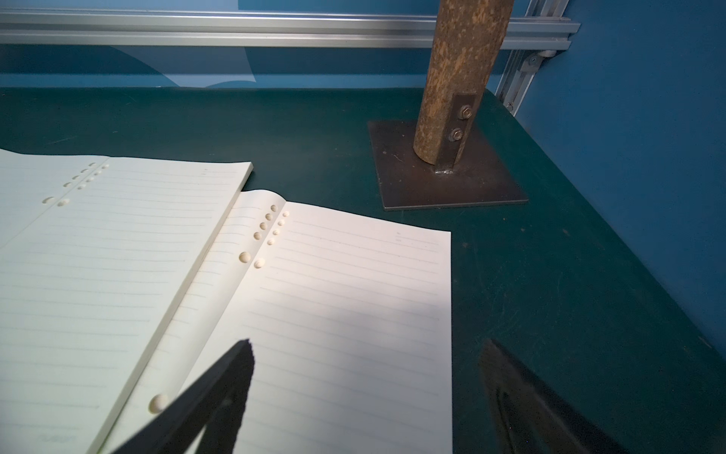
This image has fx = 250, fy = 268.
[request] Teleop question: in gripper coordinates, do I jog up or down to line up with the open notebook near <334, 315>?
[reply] down
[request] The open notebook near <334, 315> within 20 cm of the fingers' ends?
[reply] yes
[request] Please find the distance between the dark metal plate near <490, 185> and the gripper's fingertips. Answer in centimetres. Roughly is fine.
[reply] 24
